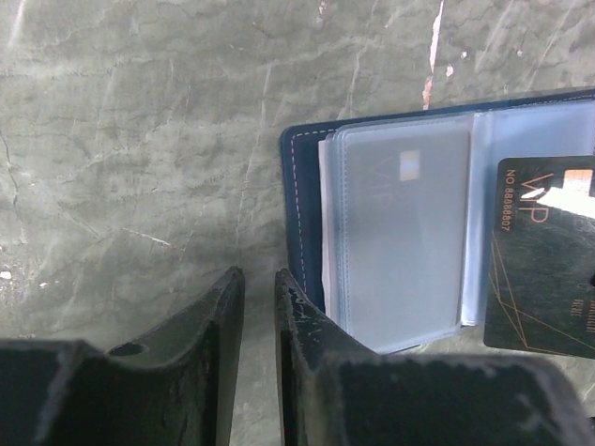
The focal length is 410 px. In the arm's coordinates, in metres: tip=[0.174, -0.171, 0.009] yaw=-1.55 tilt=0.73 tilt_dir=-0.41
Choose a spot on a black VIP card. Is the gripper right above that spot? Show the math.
Black VIP card: at (581, 204)
Spot straight below the gripper: (253, 270)
Offset right in the picture ≈ 0.114 m
Offset up in the picture ≈ 0.027 m
Picture right, in the arm's axes = (cos(yaw), sin(yaw)) = (cos(-1.55), sin(-1.55)) = (0.021, -1.000)
Picture up, in the arm's axes = (-sin(yaw), cos(yaw)) = (1.000, 0.021)
Move = offset right * picture right + offset up * picture up = 0.114 * (0.021, -1.000) + 0.027 * (1.000, 0.021) = (0.029, -0.113) m
Target = tip + move = (0.174, -0.171) + (0.029, -0.113) = (0.203, -0.284) m
Distance to move = sqrt(0.029^2 + (-0.113)^2) = 0.117 m
Lined up (within 0.02 m)? 0.117 >= 0.02, so no
